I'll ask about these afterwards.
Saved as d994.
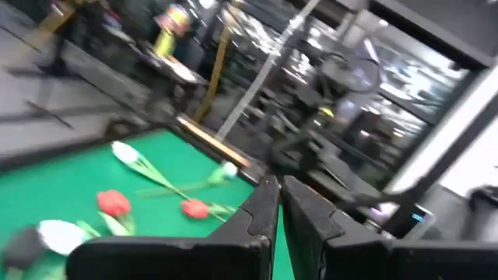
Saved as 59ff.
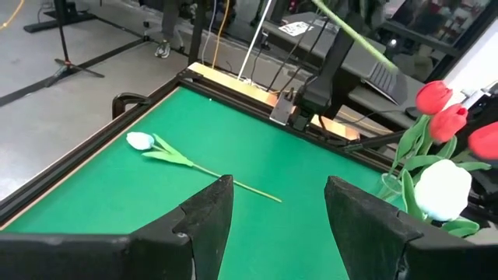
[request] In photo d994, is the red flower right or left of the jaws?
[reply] left
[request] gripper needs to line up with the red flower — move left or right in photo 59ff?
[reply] right
